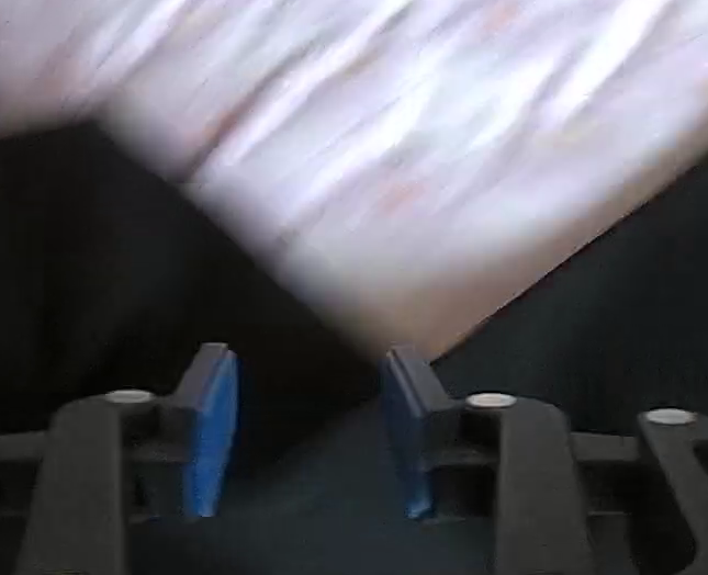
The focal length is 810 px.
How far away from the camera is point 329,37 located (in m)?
0.279

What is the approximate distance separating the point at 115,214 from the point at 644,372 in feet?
0.588

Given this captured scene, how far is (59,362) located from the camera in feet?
0.837

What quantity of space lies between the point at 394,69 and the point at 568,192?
7.5 cm

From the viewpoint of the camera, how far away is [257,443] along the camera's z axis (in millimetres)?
211

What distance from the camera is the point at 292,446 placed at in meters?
0.208

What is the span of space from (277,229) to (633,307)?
0.367 feet

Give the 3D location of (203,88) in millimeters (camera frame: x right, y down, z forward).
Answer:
(-55, -72, 285)

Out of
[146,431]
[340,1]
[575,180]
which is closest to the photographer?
[146,431]

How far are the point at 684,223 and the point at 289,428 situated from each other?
127mm

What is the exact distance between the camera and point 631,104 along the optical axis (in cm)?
23.9

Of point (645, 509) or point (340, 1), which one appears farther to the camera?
point (340, 1)

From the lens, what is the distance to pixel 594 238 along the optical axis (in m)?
0.232

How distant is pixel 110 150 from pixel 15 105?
61 mm

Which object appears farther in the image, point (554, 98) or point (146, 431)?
point (554, 98)

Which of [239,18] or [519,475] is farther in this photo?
[239,18]

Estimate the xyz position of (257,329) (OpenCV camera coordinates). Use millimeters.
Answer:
(-29, 13, 244)

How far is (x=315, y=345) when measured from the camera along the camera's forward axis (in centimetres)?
23.5

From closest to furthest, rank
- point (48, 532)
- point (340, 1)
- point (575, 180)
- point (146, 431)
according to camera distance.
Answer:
point (48, 532) → point (146, 431) → point (575, 180) → point (340, 1)

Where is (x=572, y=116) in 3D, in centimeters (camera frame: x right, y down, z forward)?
(6.9, -5.2, 24.3)

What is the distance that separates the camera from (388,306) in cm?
23.8

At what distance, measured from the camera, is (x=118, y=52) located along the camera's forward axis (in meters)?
0.305
